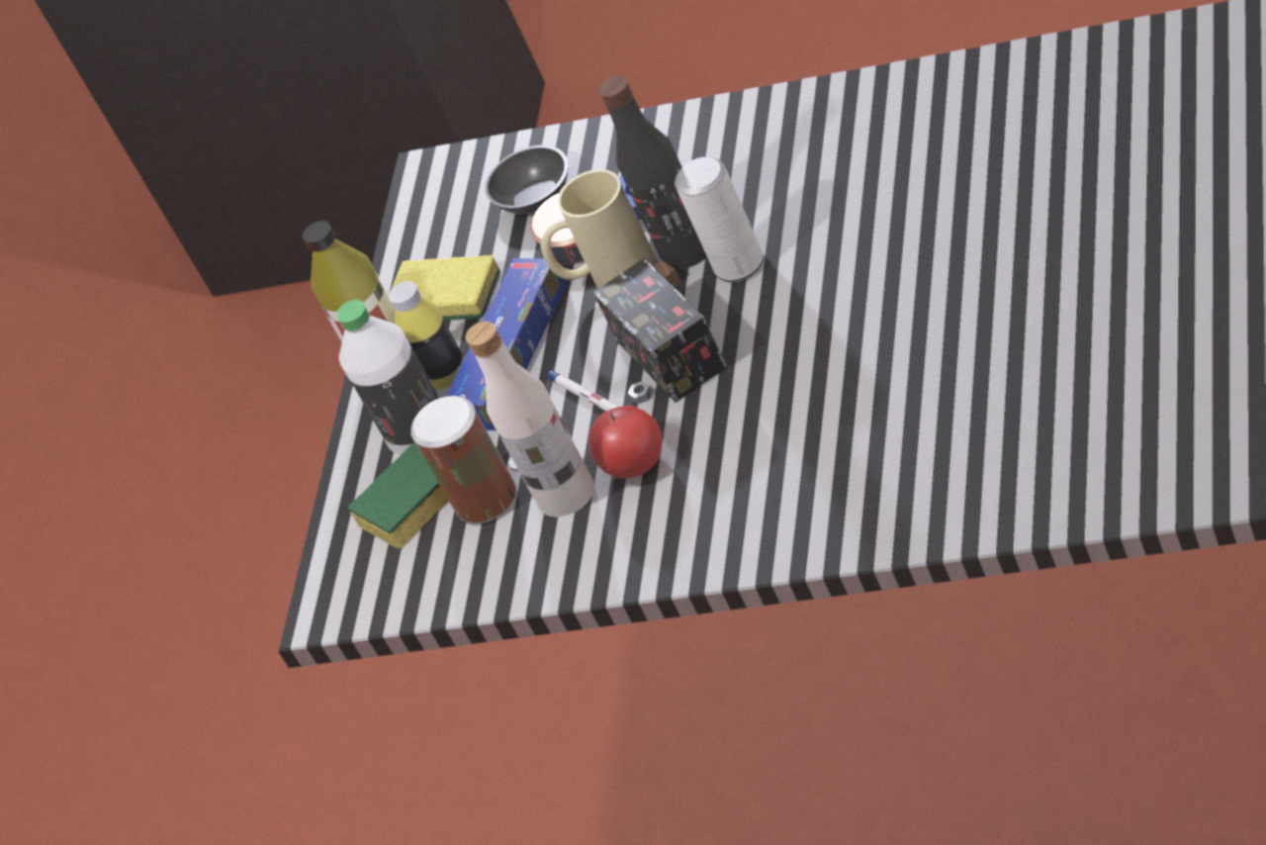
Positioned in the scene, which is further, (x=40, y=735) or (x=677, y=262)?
(x=40, y=735)

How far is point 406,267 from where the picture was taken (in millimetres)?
3559

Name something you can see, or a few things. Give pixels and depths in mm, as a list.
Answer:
- bottle (426, 334): 3391 mm

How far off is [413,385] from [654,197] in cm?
30.9

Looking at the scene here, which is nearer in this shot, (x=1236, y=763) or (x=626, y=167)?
(x=626, y=167)

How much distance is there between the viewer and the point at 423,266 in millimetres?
3550

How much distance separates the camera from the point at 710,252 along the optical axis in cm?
337.6

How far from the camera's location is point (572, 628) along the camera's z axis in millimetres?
3184

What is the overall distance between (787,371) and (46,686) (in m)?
1.700

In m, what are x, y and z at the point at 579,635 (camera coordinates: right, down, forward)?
(-0.070, 0.278, 4.344)

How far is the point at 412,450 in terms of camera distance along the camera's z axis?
334.9 cm

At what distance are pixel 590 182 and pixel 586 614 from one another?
0.502 metres

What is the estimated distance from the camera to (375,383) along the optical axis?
10.888 ft

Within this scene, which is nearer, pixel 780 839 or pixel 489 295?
pixel 489 295

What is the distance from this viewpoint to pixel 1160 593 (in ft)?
13.326

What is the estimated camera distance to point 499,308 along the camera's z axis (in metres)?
3.438

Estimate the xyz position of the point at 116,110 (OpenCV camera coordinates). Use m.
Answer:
(-0.747, -0.451, 4.818)

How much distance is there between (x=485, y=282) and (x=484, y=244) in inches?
3.44
